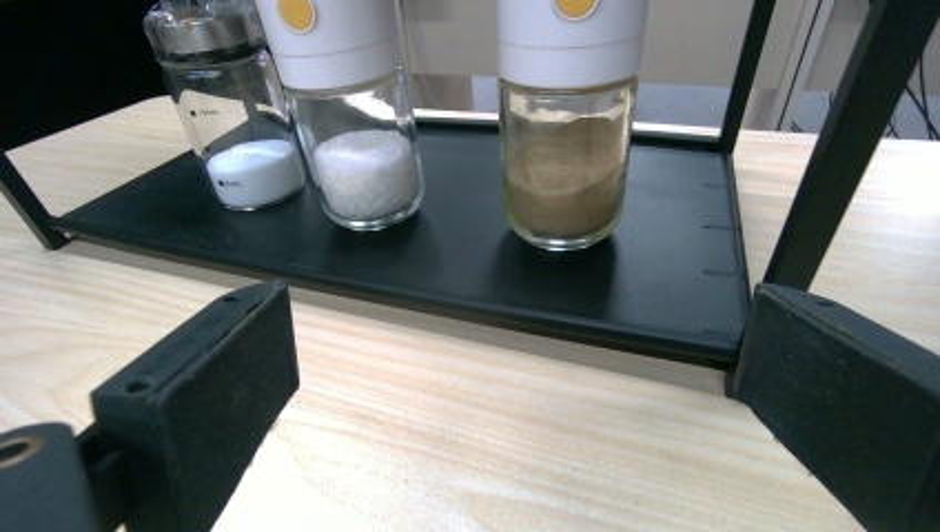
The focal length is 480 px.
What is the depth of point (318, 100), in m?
0.218
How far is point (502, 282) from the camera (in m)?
0.226
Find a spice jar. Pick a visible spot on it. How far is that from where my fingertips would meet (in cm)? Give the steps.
Where the fingertips would meet: at (507, 294), depth ≈ 11.2 cm
Spice jar: at (568, 38), depth ≈ 17.3 cm
Forward = object depth - fingertip depth = 17.3 - 11.2 = 6.1 cm
Right of the fingertips ≈ 2.7 cm
Down from the fingertips ≈ -8.9 cm
Distance = sqrt(forward^2 + right^2 + down^2) = sqrt(6.1^2 + 2.7^2 + (-8.9)^2) = 11.1 cm
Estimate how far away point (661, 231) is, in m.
0.249
